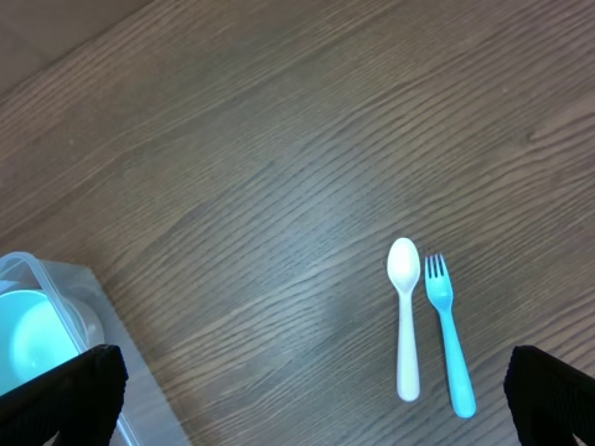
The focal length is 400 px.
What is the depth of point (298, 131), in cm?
44.7
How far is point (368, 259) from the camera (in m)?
0.421
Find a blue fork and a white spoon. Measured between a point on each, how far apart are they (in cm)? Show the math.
Blue fork: pixel (438, 278), depth ≈ 40.2 cm
White spoon: pixel (404, 259), depth ≈ 40.4 cm
Gap in the image plane ≈ 3.8 cm
Depth gap = 40.4 - 40.2 = 0.2 cm
Straight-line distance = √(gap in the image plane² + depth gap²) = √(3.8² + 0.2²) = 3.8 cm
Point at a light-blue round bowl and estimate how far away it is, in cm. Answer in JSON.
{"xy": [16, 342], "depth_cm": 42.2}
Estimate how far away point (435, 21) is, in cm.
44.5
